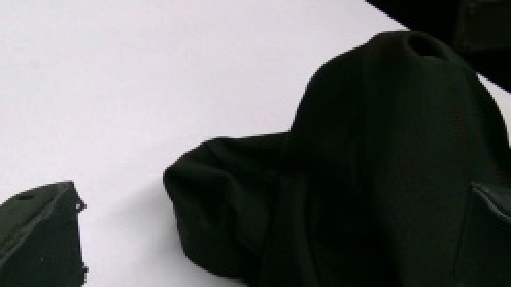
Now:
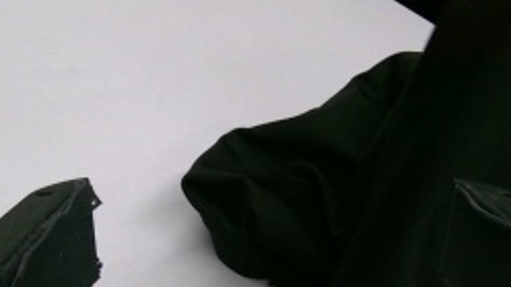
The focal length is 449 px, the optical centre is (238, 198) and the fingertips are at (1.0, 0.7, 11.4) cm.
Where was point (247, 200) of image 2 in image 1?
[230, 197]
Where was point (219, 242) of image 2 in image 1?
[192, 244]
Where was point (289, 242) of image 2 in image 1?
[261, 244]
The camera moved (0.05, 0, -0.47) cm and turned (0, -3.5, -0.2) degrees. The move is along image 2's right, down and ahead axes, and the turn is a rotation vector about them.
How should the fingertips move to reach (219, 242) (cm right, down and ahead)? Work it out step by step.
In image 1: (192, 244)
Lens distortion: small
Corrected for the turn = (192, 244) rotated by (0, 3.5, 0.2) degrees = (219, 244)
Disparity in y = 244 − 242 = 2 px, too small to triangulate
Estimated depth ≈ 20.8 cm
Right of the camera = (x − centre x) × depth / focal length = (219 − 238) × 20.8 / 449 = -0.9 cm
Down from the camera = (y − centre y) × depth / focal length = (242 − 198) × 20.8 / 449 = 2.0 cm
From the fingertips = (right, down, depth) − fingertips = (-0.9, 2.0, 20.8) − (1.0, 0.7, 11.4) = (-1.9, 1.3, 9.4) cm
Would closing now pinch that exact spot? no
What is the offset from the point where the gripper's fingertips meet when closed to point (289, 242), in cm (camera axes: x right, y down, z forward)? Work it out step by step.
In image 1: (261, 244)
Lens distortion: small
Corrected for the turn = (261, 244) rotated by (0, 3.5, 0.2) degrees = (288, 244)
Disparity in y = 244 − 242 = 2 px, too small to triangulate
Estimated depth ≈ 19.1 cm
Right of the camera = (x − centre x) × depth / focal length = (289 − 238) × 19.1 / 449 = 2.2 cm
Down from the camera = (y − centre y) × depth / focal length = (242 − 198) × 19.1 / 449 = 1.9 cm
From the fingertips = (right, down, depth) − fingertips = (2.2, 1.9, 19.1) − (1.0, 0.7, 11.4) = (1.2, 1.2, 7.7) cm
Would closing now pinch that exact spot? no
